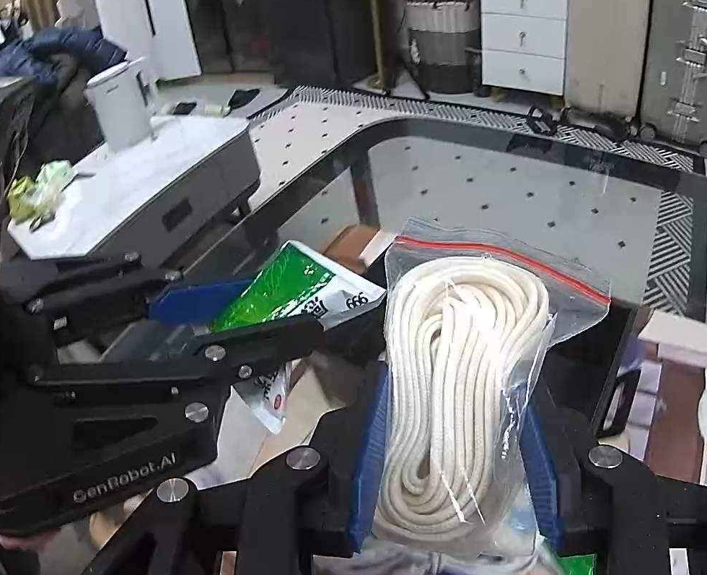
Of the spot at 224,32 and the spot at 495,60, the one farther from the camera is the spot at 224,32.
In the comparison between the spot at 628,125 and the spot at 690,106, the closer to the camera is the spot at 690,106.
The distance of the spot at 690,106 from the spot at 628,125 is about 0.27m.
The estimated depth of the spot at 317,132 from the camera is 1.72m.
Relative to the camera, the spot at 460,295 sits at a depth of 0.12m.
Measured from the camera, the spot at 491,407 is 0.10m away.
